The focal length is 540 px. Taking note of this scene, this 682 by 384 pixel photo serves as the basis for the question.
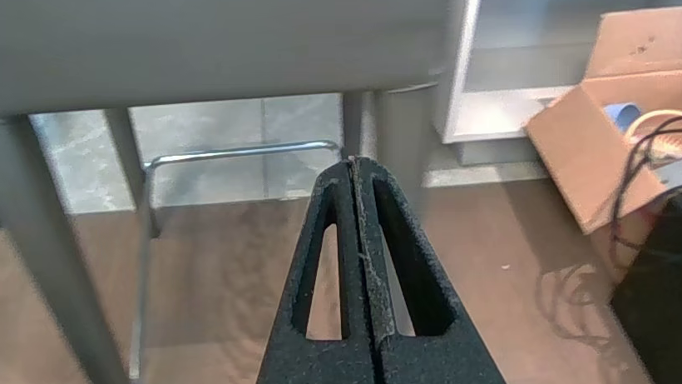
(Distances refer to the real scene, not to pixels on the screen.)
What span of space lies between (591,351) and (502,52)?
0.729m

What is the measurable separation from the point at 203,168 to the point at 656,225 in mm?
829

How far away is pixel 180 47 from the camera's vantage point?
350mm

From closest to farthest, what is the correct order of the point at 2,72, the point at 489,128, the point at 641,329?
the point at 2,72
the point at 641,329
the point at 489,128

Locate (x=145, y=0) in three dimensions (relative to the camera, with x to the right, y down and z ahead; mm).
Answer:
(-122, -119, 325)

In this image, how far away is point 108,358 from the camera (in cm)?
57.4

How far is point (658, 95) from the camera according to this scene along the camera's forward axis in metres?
1.032

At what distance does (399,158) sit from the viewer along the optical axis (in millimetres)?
454

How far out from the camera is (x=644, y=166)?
2.615 feet

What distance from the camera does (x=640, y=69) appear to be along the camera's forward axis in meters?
0.993

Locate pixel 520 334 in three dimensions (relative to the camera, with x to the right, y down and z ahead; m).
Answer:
(0.279, 0.223, 0.852)

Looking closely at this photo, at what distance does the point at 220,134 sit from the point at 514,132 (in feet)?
2.084

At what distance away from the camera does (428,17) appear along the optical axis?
367 mm

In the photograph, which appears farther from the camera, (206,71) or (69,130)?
(69,130)

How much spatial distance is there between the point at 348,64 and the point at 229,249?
65.6cm

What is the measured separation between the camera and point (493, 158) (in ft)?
3.787

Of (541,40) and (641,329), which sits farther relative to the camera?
(541,40)

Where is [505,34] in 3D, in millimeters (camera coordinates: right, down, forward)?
(384, -371, 1287)

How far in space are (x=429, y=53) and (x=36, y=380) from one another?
75.2 cm

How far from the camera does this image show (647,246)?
2.612ft

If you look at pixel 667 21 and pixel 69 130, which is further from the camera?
pixel 69 130

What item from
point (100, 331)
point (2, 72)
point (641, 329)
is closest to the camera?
point (2, 72)

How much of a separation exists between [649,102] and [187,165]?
36.53 inches
